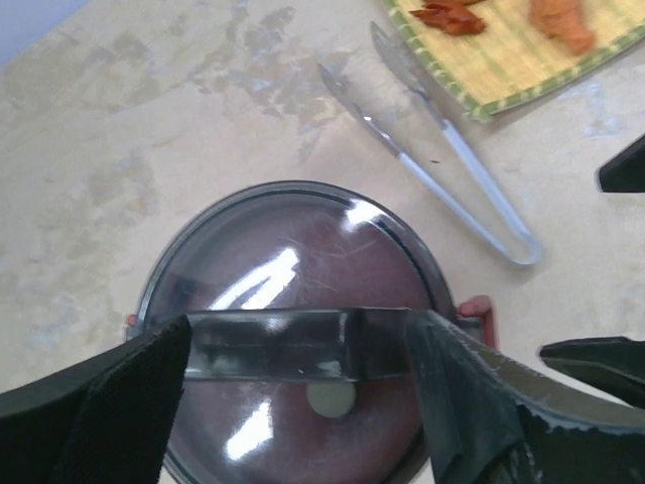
For point (55, 24) versus point (566, 155), closer to the camera is point (566, 155).
Of point (405, 129) and point (103, 200), the camera is closer to point (405, 129).
In the comparison between point (341, 250) and point (433, 113), the closer to the camera is point (341, 250).
In the real scene, point (103, 200) and point (91, 319) are separated by 12.0 cm, point to point.
The distance of point (55, 24) from point (566, 155) is about 58.1 cm.
The depth of point (91, 319) is 41.7 cm.
From point (341, 250) to point (433, 113) it is 23.9 cm.
